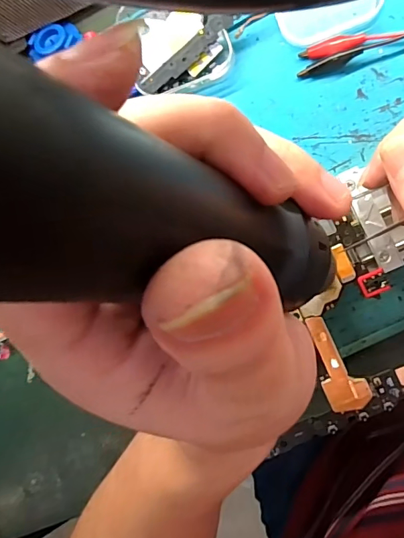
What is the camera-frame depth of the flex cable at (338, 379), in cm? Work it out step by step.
Edges: (312, 316), (357, 411)
True size across the line of sight ≈ 5.5 cm
Size in the image = sqrt((357 - 312)^2 + (411 - 316)^2) = 105 px
Focal length ≈ 440 px
Depth = focal length * true size / size in the image = 440 * 5.5 / 105 = 23.0 cm
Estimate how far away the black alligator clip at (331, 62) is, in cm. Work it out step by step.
Edges: (297, 73), (361, 54)
True size across the line of sight ≈ 3.9 cm
Size in the image = sqrt((361 - 297)^2 + (73 - 54)^2) = 67 px
Depth = focal length * true size / size in the image = 440 * 3.9 / 67 = 25.6 cm
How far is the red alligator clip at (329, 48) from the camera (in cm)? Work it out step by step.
Edges: (299, 56), (368, 37)
True size across the line of sight ≈ 4.2 cm
Size in the image = sqrt((368 - 299)^2 + (56 - 37)^2) = 72 px
Depth = focal length * true size / size in the image = 440 * 4.2 / 72 = 25.7 cm
